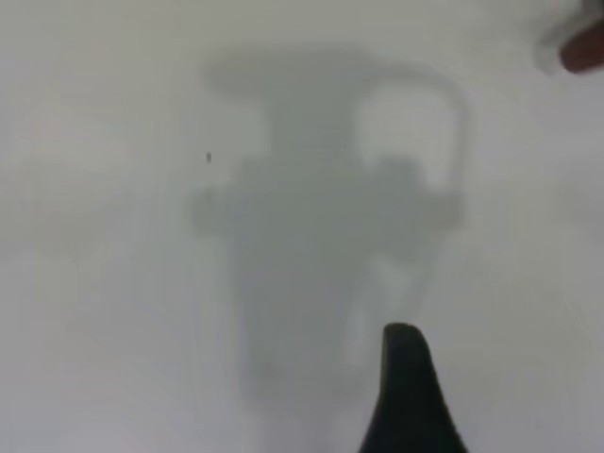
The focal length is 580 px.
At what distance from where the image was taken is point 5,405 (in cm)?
39.7

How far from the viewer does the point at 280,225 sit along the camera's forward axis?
36.2 centimetres

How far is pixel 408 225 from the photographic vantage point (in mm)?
357

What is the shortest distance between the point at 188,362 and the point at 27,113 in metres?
0.186

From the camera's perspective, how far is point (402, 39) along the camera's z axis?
0.336 meters

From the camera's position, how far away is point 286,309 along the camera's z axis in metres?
0.372

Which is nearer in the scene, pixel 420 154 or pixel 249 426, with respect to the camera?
pixel 420 154

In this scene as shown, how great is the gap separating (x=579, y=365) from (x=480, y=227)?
110mm

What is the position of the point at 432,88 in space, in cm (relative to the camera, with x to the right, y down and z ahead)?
(7.3, -8.5, 34.1)

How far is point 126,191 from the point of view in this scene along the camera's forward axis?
363mm

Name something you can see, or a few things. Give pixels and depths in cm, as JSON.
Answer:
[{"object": "cup", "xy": [584, 47], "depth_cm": 30.0}]

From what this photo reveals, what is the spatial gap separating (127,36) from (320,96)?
119 mm

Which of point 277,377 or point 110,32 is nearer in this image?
point 110,32

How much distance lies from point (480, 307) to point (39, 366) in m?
0.292

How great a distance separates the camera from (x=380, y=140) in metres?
0.348

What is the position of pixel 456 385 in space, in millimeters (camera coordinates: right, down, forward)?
(96, 99, 377)

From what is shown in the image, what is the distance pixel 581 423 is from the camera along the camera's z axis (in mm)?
378
